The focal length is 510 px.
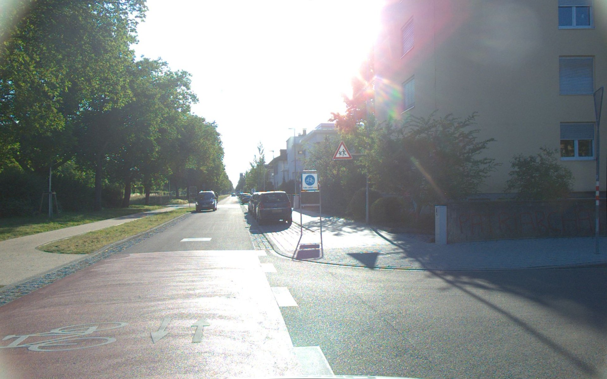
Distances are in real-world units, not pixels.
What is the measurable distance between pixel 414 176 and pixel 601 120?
9.44 metres

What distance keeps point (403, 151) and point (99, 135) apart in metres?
23.0

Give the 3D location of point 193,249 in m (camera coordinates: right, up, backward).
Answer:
(-3.33, -1.72, -14.74)

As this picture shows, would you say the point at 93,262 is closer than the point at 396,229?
Yes

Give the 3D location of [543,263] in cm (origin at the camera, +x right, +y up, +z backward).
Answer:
(483, -151, -1050)

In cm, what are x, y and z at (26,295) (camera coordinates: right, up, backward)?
(-457, -168, -827)

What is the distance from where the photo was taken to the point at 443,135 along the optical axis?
854 inches

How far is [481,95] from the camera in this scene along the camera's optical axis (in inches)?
865

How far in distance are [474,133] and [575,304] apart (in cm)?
1615

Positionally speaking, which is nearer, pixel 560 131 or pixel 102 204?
pixel 560 131

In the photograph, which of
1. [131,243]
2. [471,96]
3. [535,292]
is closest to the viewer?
[535,292]

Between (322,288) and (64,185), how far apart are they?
30981 millimetres

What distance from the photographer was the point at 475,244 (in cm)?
1315

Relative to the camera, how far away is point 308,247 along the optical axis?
14.7 metres

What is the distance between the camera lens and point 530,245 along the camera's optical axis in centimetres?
1248

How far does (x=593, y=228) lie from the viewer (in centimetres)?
1402

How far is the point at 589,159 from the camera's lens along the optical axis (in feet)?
72.7

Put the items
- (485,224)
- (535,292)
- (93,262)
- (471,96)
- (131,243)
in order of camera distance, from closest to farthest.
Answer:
(535,292) < (93,262) < (485,224) < (131,243) < (471,96)

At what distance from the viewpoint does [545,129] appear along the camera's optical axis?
22141mm

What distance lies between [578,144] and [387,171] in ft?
36.1

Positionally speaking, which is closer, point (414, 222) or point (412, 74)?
point (414, 222)

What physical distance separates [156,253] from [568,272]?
1011 cm

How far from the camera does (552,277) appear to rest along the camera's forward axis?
29.5 feet
